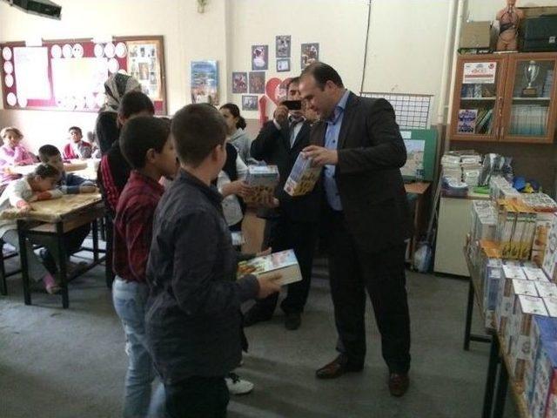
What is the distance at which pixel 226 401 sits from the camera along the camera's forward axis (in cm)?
132

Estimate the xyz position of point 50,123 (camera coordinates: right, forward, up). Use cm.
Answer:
(-301, 601, 113)

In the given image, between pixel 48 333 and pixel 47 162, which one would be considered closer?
pixel 48 333

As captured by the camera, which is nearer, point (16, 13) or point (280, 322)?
point (280, 322)

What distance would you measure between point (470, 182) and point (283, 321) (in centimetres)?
205

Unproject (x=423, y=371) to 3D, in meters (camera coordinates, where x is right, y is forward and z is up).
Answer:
(0.77, 2.41, -0.86)

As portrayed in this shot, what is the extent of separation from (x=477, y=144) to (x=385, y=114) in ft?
8.56

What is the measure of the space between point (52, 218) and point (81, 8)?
3689 millimetres

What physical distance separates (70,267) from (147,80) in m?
2.60

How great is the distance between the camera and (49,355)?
2570 mm

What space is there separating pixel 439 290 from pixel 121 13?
4.62 metres

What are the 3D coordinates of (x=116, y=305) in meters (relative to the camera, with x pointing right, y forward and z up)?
(-0.57, 1.60, -0.34)

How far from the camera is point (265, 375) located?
2.37 m

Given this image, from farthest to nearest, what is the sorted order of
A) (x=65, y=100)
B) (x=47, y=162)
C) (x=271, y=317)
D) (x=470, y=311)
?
(x=65, y=100), (x=47, y=162), (x=271, y=317), (x=470, y=311)

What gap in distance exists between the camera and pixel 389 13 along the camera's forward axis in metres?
4.24

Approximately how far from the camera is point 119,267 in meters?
1.55

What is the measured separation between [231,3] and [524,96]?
3014 mm

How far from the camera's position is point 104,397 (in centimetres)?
219

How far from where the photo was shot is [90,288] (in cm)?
351

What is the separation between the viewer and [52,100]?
5949 millimetres

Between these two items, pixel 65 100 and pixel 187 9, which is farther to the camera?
pixel 65 100

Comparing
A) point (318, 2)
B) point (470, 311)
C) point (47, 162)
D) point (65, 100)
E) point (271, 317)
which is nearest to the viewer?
point (470, 311)

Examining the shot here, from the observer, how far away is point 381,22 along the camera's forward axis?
4.29 meters
